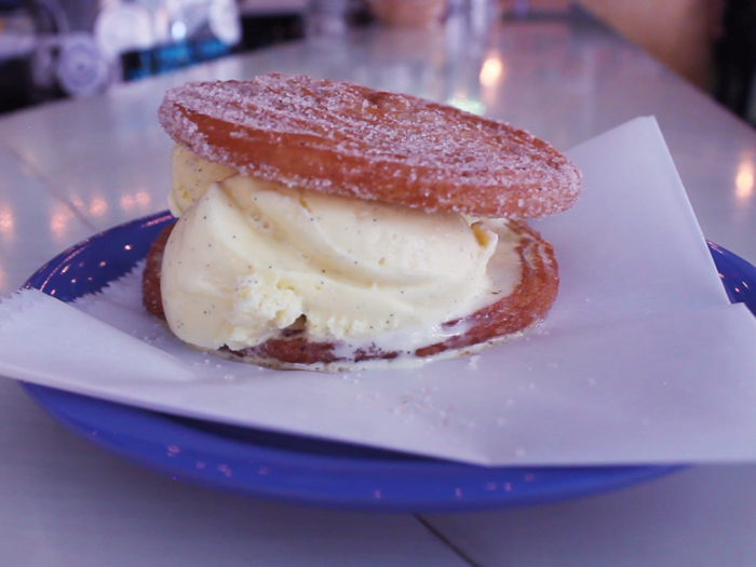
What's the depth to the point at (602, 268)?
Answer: 31.0cm
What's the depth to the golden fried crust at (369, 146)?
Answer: 25.9cm
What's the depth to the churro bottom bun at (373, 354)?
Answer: 26.9cm
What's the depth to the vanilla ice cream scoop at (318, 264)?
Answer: 27.0cm
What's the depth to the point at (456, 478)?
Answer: 20.8cm
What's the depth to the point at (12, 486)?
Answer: 23.0cm
